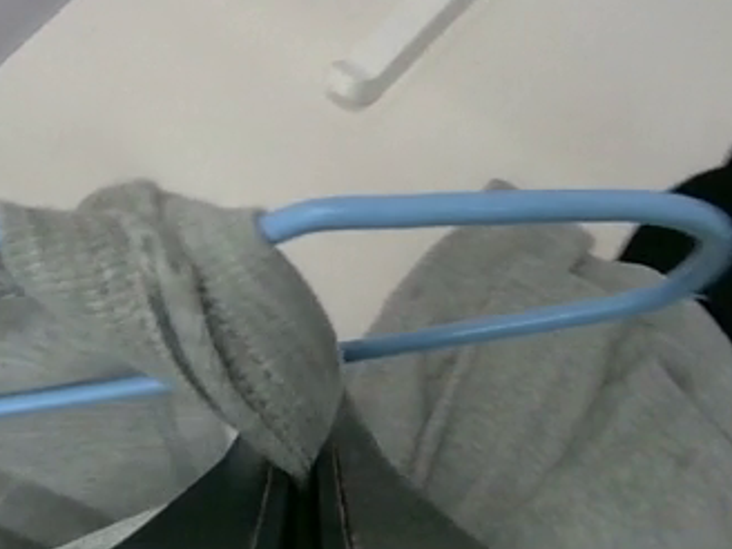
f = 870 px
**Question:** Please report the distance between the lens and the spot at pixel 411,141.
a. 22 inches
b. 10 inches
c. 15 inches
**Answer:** a.

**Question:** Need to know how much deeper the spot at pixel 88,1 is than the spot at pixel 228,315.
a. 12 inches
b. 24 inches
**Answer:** b.

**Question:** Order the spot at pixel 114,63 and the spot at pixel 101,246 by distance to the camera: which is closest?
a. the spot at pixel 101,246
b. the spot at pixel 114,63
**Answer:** a.

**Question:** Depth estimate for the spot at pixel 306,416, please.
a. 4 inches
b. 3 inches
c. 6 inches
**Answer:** a.

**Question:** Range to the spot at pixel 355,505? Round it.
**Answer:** 4 inches

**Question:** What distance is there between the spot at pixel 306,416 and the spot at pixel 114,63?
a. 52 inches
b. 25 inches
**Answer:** b.

